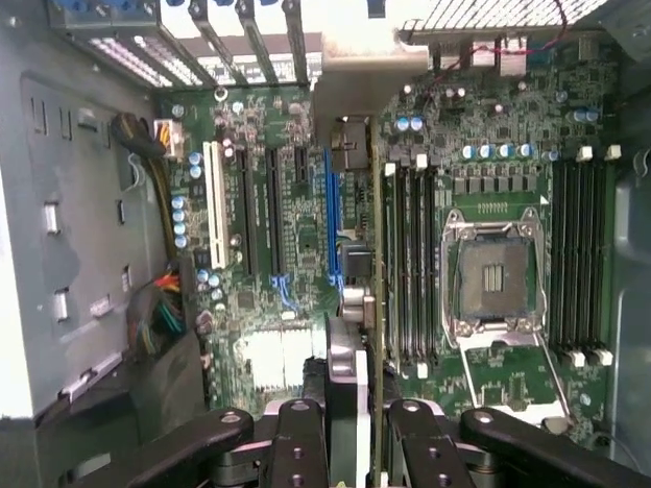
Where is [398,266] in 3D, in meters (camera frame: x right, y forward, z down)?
(0.053, 0.298, 0.016)

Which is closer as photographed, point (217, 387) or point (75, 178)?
point (75, 178)

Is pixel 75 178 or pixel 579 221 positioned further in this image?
pixel 579 221

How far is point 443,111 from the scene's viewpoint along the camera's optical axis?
28.7 cm

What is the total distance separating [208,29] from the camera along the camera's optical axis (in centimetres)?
19.0

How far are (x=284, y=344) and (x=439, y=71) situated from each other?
221mm

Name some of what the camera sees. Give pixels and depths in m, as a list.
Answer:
- open CPU socket (493, 278): 0.302 m
- gpu (347, 379): 0.117 m

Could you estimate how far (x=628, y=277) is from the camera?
28.9 cm

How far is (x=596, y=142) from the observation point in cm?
29.0

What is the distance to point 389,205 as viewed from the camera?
0.291 metres

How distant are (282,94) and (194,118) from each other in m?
0.064

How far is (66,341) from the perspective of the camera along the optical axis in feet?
0.594

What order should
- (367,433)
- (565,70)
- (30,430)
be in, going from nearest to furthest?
(367,433) < (30,430) < (565,70)

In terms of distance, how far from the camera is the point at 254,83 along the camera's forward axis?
281mm

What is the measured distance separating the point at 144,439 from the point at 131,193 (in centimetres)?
14.1

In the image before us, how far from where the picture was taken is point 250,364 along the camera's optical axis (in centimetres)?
30.5

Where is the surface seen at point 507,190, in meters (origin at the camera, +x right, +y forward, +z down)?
(0.131, 0.293, -0.038)

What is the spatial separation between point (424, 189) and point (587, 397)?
207mm
